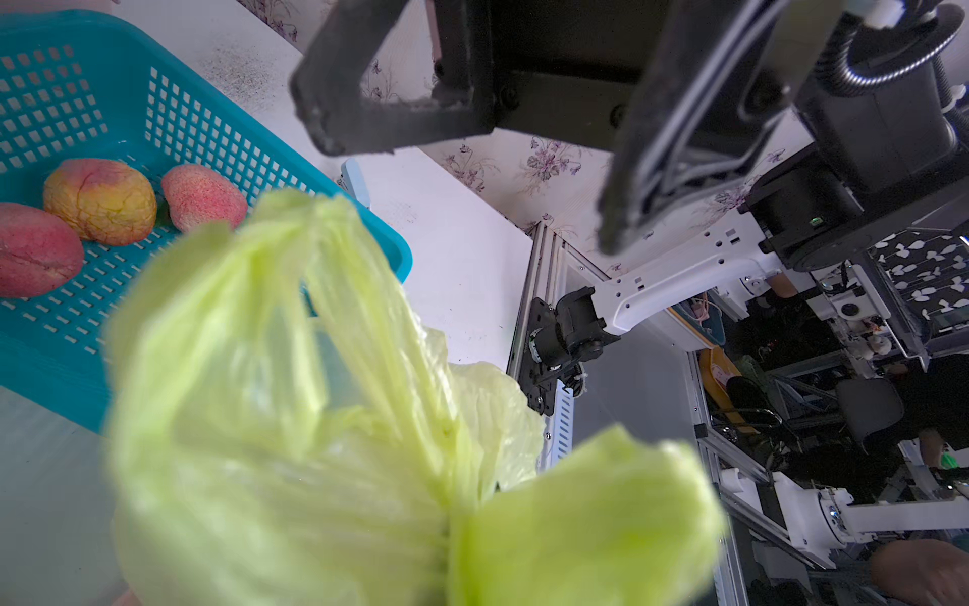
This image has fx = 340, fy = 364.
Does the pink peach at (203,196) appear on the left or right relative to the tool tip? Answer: Should be left.
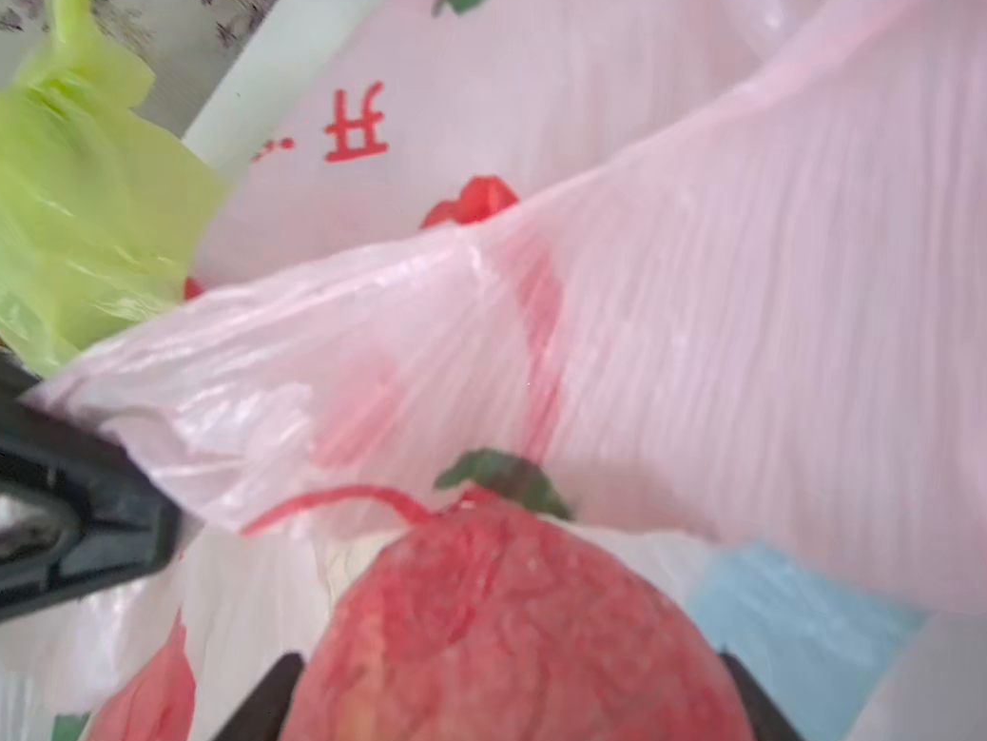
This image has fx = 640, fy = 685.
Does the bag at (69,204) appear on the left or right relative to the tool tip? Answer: Should be left.
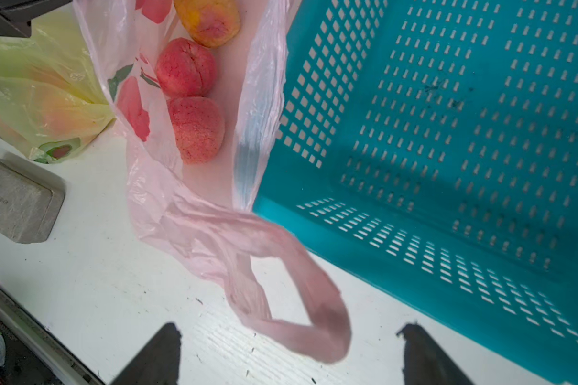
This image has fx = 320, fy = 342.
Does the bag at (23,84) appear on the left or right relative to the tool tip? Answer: Should be left.
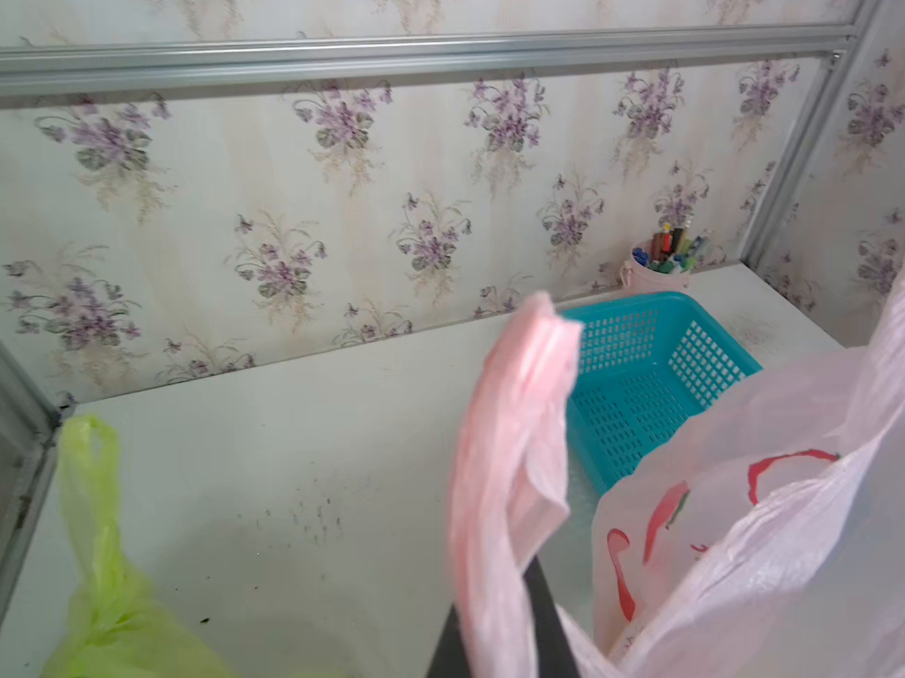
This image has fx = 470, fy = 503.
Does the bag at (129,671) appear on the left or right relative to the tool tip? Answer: Should be left.
